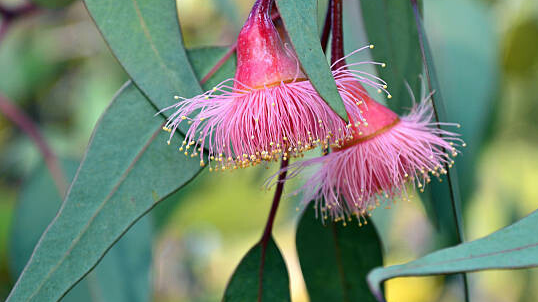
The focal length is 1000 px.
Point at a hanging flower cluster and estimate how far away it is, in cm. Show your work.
Pixel: (310, 123)
Edge pixels: (178, 97), (444, 173)
Apparent span = √((444 − 178)² + (173 − 97)²) = 277 px
Actual span ≈ 4.3 cm
Depth = focal length × actual span ÷ apparent span = 1000 × 4.3 ÷ 277 = 15.5 cm
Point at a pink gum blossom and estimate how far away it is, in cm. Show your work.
Pixel: (380, 161)
Edge pixels: (304, 203), (440, 125)
Apparent span = √((440 − 304)² + (203 − 125)²) = 157 px
Actual span ≈ 2.6 cm
Depth = focal length × actual span ÷ apparent span = 1000 × 2.6 ÷ 157 = 16.6 cm
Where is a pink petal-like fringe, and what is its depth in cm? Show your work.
Pixel: (264, 120)
Edge pixels: (170, 134), (384, 88)
Apparent span = √((384 − 170)² + (134 − 88)²) = 219 px
Actual span ≈ 3.3 cm
Depth = focal length × actual span ÷ apparent span = 1000 × 3.3 ÷ 219 = 15.1 cm
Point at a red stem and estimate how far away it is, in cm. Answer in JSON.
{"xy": [337, 3], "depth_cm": 15.5}
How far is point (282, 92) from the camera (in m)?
0.149
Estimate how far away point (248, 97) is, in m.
0.150
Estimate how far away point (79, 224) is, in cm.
15.1
